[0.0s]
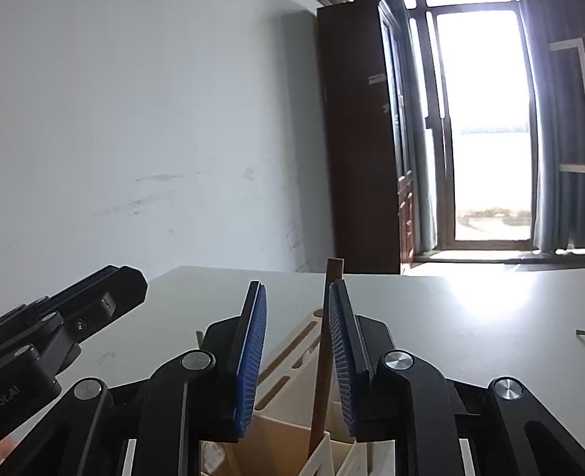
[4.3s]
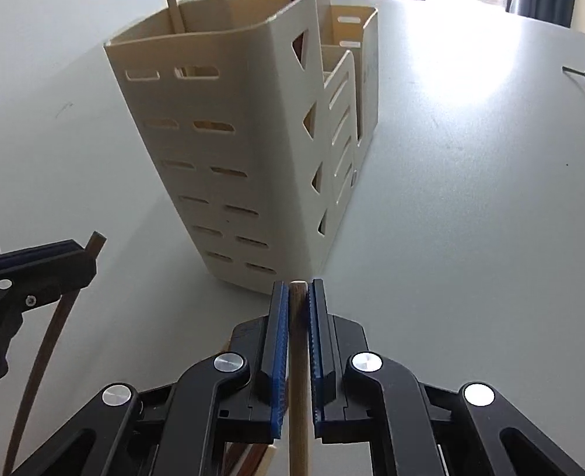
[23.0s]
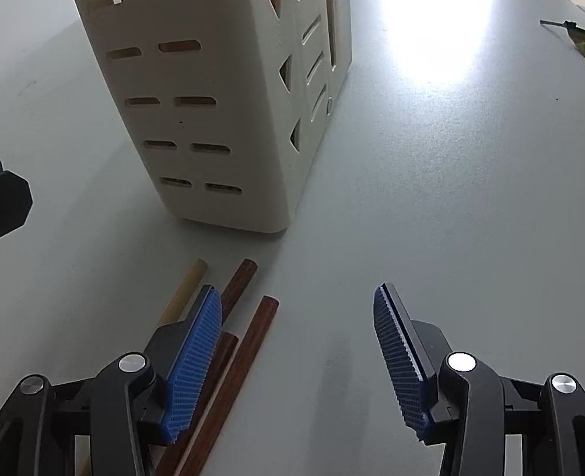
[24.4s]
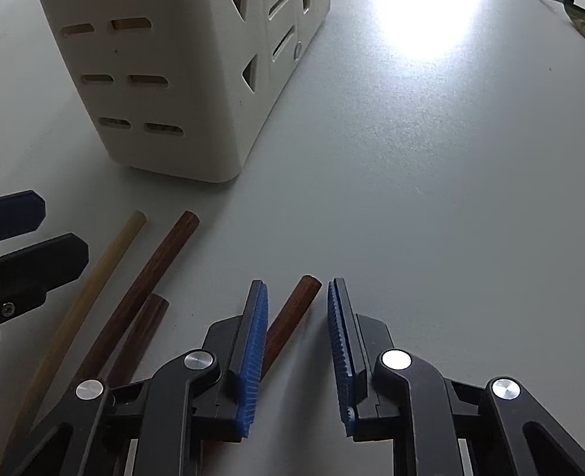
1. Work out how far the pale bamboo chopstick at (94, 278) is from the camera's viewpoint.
132 mm
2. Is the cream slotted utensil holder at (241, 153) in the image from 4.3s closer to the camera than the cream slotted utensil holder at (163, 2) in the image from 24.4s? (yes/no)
No
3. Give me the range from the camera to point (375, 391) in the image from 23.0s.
133 mm
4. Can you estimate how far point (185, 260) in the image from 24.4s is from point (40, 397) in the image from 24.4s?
87 mm
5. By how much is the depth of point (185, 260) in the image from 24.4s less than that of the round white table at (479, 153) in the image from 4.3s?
149 mm
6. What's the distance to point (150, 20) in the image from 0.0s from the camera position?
927 mm
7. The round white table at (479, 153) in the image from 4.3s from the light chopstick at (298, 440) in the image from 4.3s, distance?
285 mm
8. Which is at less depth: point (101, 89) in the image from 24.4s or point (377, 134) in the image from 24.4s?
Point (101, 89) in the image from 24.4s
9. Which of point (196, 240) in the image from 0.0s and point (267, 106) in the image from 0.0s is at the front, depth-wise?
Point (196, 240) in the image from 0.0s
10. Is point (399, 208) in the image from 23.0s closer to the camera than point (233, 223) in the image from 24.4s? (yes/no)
No
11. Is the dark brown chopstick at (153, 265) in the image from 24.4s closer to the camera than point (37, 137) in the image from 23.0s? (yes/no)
Yes
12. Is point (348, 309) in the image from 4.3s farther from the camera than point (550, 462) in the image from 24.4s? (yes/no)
Yes
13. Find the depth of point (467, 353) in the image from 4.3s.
186 mm
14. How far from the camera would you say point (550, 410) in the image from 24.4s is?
98 mm
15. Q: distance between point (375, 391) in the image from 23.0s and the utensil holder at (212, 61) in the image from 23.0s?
139 mm
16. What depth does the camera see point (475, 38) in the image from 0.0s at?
2505 mm
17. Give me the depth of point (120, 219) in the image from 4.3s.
295 mm
